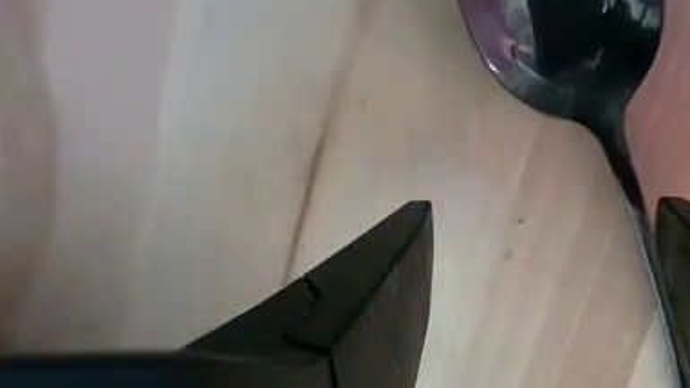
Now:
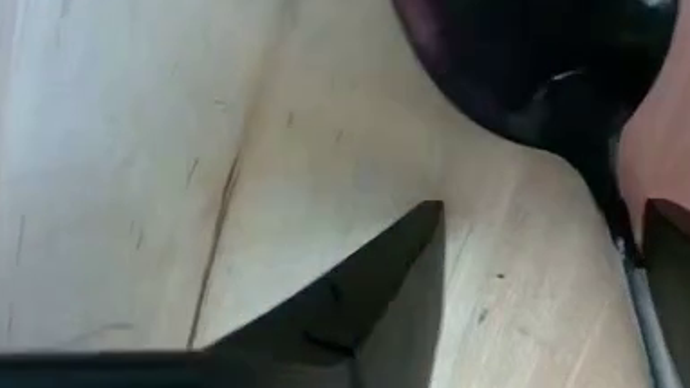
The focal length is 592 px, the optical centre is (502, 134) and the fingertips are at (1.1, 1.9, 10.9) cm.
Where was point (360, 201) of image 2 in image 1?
[414, 168]
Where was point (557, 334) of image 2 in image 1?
[568, 269]
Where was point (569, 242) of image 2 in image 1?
[579, 192]
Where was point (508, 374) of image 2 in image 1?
[530, 304]
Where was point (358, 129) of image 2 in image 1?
[414, 111]
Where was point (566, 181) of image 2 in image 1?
[571, 145]
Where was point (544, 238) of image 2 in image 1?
[558, 190]
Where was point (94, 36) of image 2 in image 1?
[223, 48]
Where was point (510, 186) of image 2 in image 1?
[526, 151]
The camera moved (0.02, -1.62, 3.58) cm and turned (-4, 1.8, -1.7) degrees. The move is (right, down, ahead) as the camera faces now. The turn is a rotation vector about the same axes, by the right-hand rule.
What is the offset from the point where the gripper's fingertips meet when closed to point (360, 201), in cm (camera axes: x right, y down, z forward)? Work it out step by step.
Same point in image 1: (414, 168)
Lens distortion: small
With the camera's turn undone = (414, 168) rotated by (4, -1.8, 1.7) degrees = (395, 124)
Shift in y = 124 − 201 = -77 px
Pixels from centre = 124 − 134 = -10 px
Depth = (focal length × move down − pixels from centre × move ahead) ÷ shift = (592 × (-1.62) − (-10) × 3.58) ÷ (-77) = (-959.04 − (-35.8)) ÷ (-77) = -923.24 ÷ (-77) = 12.0 cm
Right of the camera = (x − centre x) × depth ÷ focal length = (360 − 502) × 12.0 ÷ 592 = -2.9 cm
Down from the camera = (y − centre y) × depth ÷ focal length = (201 − 134) × 12.0 ÷ 592 = 1.4 cm
Offset = (right, down, depth) − fingertips = (-2.9, 1.4, 12.0) − (1.1, 1.9, 10.9) = (-4.0, -0.5, 1.1) cm
Would the fingertips close on that exact spot? maybe
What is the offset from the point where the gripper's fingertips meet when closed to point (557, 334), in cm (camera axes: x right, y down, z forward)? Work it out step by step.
Same point in image 1: (568, 269)
Lens distortion: small
With the camera's turn undone = (568, 269) rotated by (4, -1.8, 1.7) degrees = (545, 227)
Shift in y = 227 − 334 = -107 px
Pixels from centre = 227 − 134 = 93 px
Depth = (focal length × move down − pixels from centre × move ahead) ÷ shift = (592 × (-1.62) − 93 × 3.58) ÷ (-107) = (-959.04 − 332.94) ÷ (-107) = -1291.98 ÷ (-107) = 12.1 cm
Right of the camera = (x − centre x) × depth ÷ focal length = (557 − 502) × 12.1 ÷ 592 = 1.1 cm
Down from the camera = (y − centre y) × depth ÷ focal length = (334 − 134) × 12.1 ÷ 592 = 4.1 cm
Offset = (right, down, depth) − fingertips = (1.1, 4.1, 12.1) − (1.1, 1.9, 10.9) = (0.0, 2.2, 1.2) cm
Would the fingertips close on that exact spot? no
